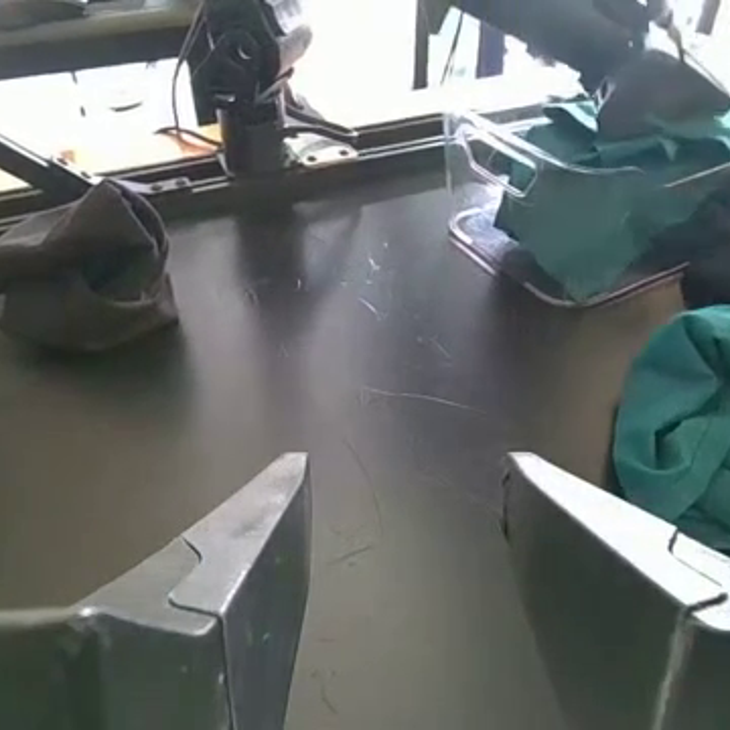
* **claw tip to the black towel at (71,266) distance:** 33.9 cm.
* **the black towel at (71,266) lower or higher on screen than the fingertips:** Higher.
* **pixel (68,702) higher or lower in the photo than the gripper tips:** Lower.
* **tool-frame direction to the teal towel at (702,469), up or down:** Down.
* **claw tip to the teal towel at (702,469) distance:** 24.7 cm.
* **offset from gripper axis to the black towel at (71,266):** Left: 17.8 cm; down: 2.5 cm.
